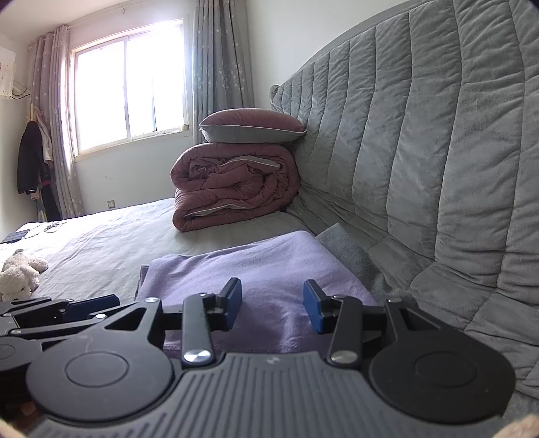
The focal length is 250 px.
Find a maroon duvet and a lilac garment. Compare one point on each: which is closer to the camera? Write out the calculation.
Maroon duvet: pixel (225, 183), depth ≈ 92.7 cm
Lilac garment: pixel (272, 270), depth ≈ 18.3 cm
Depths: 18.3 < 92.7
Answer: lilac garment
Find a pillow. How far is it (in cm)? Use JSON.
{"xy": [238, 125], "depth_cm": 83.9}
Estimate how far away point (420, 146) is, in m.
0.387
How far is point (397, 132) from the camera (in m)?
0.455
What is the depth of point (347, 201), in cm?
65.6
